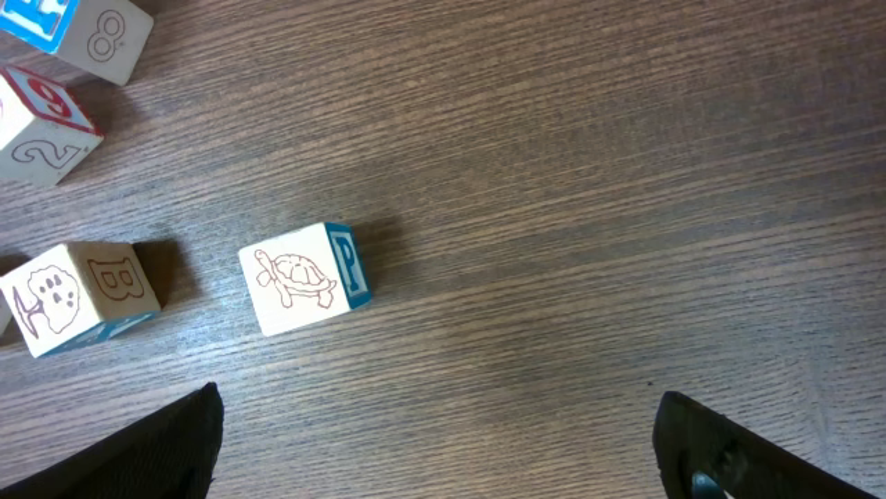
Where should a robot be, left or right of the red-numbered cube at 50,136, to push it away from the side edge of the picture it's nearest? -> left
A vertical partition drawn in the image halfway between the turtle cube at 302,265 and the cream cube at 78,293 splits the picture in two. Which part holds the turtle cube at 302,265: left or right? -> right
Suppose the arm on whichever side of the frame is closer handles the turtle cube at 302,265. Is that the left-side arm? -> yes
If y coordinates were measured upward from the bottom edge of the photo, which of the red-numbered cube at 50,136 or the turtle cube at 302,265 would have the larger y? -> the red-numbered cube
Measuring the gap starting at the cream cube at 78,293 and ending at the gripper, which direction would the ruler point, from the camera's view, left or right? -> right
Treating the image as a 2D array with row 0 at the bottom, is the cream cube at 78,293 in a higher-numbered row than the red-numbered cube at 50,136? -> no
